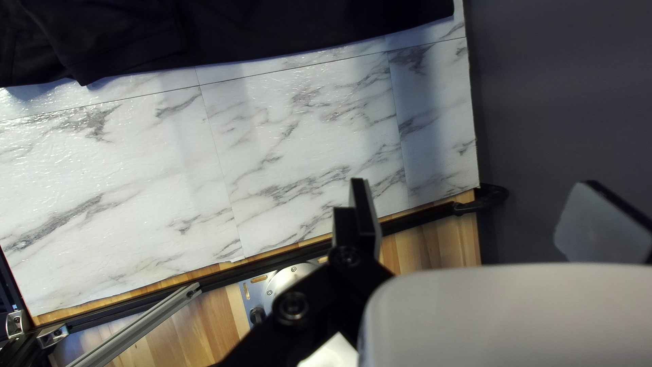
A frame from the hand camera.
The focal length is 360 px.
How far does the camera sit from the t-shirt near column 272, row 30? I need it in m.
Depth: 0.53 m.
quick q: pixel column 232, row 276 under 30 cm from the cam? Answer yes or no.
no
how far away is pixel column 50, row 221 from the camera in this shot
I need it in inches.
That's 19 in.
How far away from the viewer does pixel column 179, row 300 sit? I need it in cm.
52 cm from the camera.
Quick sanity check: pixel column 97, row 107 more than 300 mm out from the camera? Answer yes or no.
yes
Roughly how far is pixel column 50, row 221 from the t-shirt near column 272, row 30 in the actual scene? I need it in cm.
Best guess: 41 cm.
